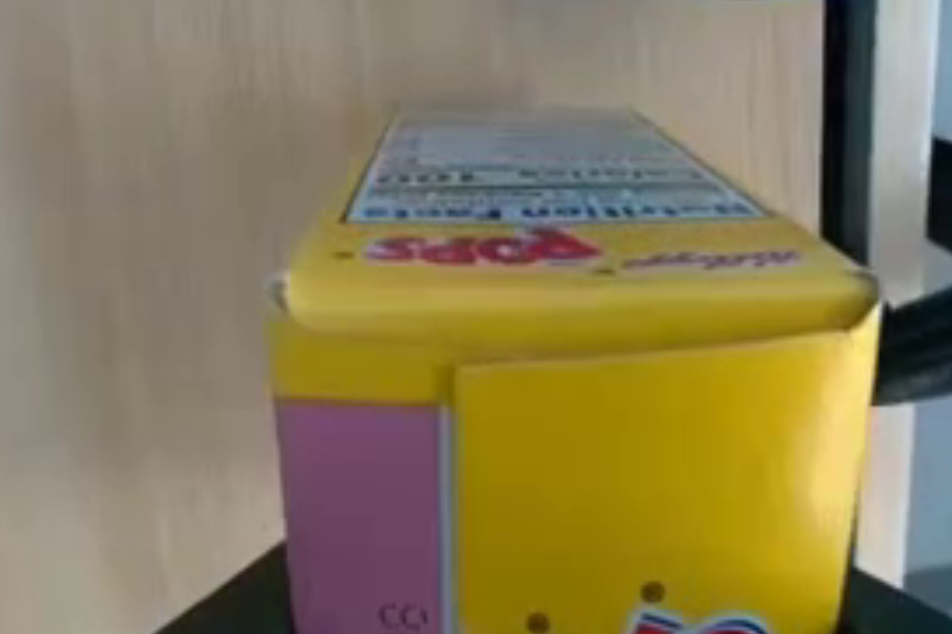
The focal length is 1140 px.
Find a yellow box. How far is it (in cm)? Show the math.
Position in the image: (575, 341)
Edge pixels: (292, 567), (845, 567)
Apparent size = 845 - 292 = 553 px
Actual size: about 4.2 cm
Depth = focal length * actual size / apparent size = 1140 * 4.2 / 553 = 8.7 cm
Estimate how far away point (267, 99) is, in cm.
19.6
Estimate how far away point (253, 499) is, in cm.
22.3
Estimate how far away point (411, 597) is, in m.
0.09
